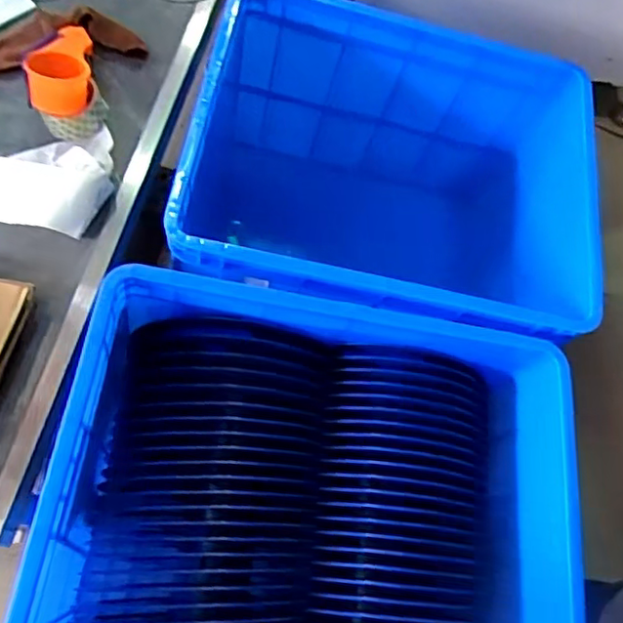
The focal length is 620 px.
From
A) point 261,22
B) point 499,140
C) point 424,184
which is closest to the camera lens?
point 261,22

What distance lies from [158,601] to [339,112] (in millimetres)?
893

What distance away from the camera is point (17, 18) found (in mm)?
958

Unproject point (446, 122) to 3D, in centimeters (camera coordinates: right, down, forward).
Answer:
(25.4, -35.5, 115.8)

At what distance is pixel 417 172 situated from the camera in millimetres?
1273

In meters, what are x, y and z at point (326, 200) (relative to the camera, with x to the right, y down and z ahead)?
(0.034, -0.248, 1.376)

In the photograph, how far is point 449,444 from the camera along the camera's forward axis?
2.637 ft

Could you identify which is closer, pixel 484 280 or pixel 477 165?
pixel 477 165

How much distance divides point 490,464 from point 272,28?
2.529 feet

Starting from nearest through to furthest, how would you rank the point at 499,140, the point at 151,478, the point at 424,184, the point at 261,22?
the point at 151,478 → the point at 261,22 → the point at 499,140 → the point at 424,184

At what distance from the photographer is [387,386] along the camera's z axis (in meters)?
0.799

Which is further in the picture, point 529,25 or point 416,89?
point 529,25

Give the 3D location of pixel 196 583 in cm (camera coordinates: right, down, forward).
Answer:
(-12.3, 29.2, 66.3)

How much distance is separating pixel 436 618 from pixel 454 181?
2.804 ft

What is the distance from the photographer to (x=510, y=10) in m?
1.231

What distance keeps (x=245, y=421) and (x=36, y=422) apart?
0.243 meters

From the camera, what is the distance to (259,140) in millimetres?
1277

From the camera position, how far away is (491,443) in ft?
2.824

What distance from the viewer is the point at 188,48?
6.223 ft

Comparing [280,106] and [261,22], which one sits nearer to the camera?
[261,22]

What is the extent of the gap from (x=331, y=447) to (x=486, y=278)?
0.790 metres

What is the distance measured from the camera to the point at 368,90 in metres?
1.121

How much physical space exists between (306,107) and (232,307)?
0.590 m
